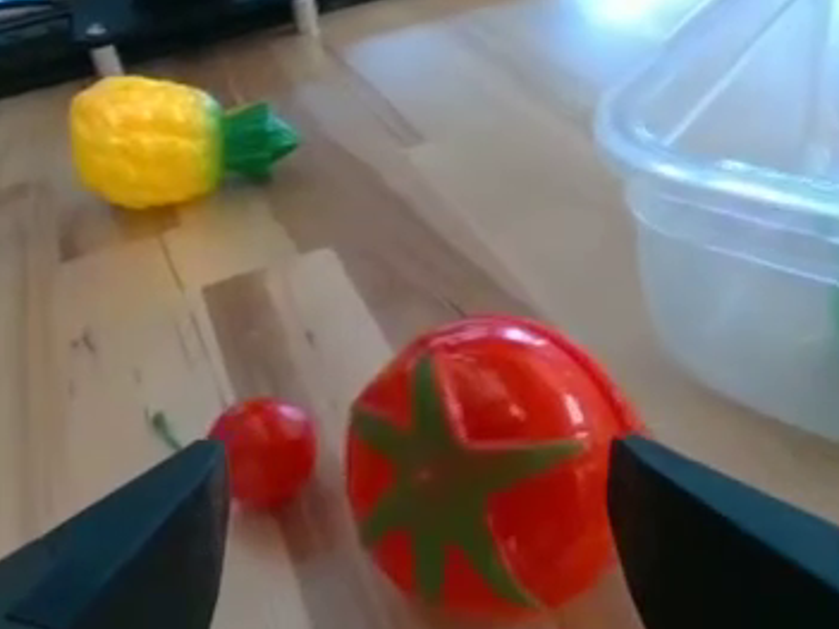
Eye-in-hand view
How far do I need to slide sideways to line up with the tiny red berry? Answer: Roughly 0.03 metres left for the tiny red berry.
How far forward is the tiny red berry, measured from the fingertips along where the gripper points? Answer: Estimated 0.05 metres.
